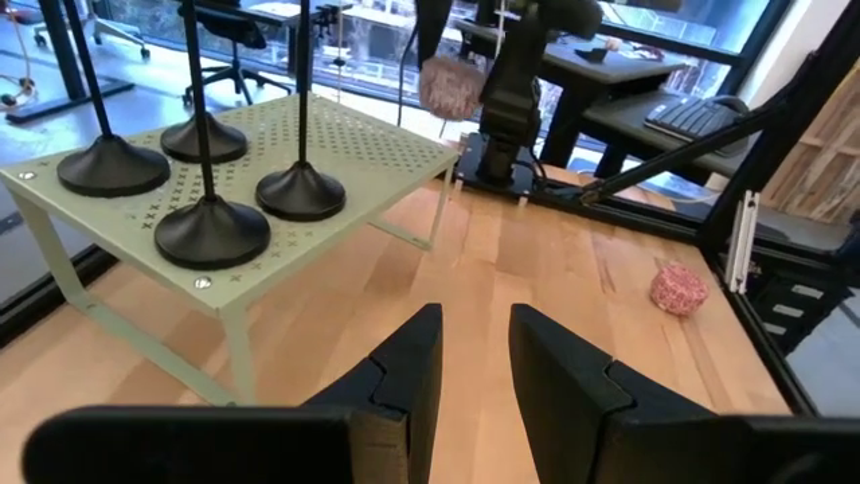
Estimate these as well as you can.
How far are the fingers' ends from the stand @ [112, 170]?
Approx. 0.316 m
